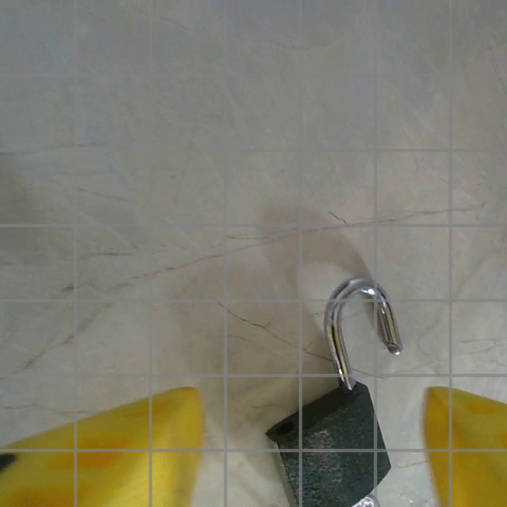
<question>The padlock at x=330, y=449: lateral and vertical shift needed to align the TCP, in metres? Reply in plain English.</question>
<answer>Lining up the fingers on the padlock at x=330, y=449 means moving them 0.005m right and 0.023m down.</answer>
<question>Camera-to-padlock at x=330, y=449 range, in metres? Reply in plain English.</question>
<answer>From where the picture was taken, the padlock at x=330, y=449 is about 0.111m away.</answer>
